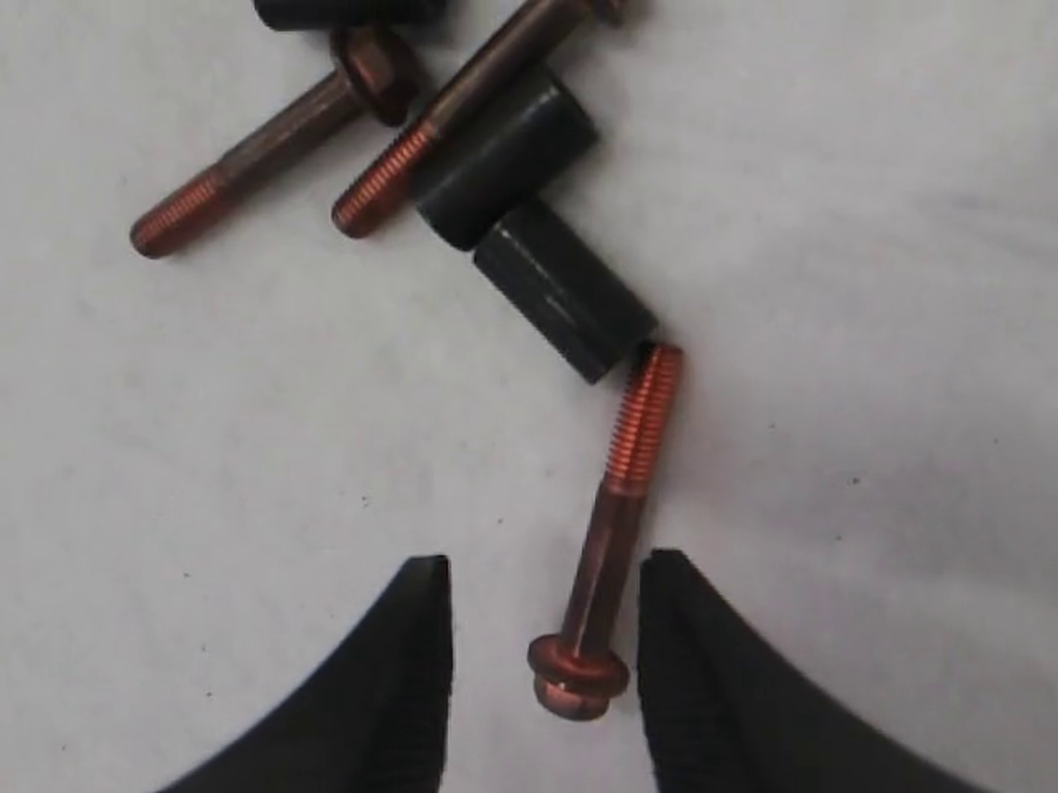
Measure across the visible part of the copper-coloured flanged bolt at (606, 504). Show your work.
Actual span ≈ 6.5 cm
Edges: (568, 719), (628, 384)
Span in the image = √((628 − 568)² + (719 − 384)²) = 340 px
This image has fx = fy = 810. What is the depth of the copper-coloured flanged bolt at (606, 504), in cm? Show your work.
Distance = focal length × actual span ÷ span in the image = 810 × 6.5 ÷ 340 = 15.5 cm
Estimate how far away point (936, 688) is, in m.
0.156
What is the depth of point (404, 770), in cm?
8.1
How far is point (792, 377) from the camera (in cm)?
15.5
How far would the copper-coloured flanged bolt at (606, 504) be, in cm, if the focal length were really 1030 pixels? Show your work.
Distance = focal length × actual span ÷ span in the image = 1030 × 6.5 ÷ 340 = 19.7 cm
